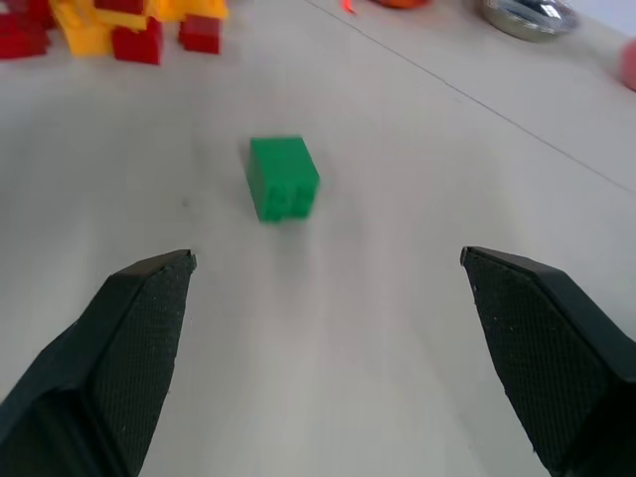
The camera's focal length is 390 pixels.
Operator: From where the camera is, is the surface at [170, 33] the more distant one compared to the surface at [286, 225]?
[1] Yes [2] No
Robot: [1]
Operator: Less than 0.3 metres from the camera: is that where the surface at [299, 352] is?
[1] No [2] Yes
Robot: [2]
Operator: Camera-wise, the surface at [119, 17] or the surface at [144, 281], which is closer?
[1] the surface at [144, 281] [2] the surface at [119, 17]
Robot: [1]
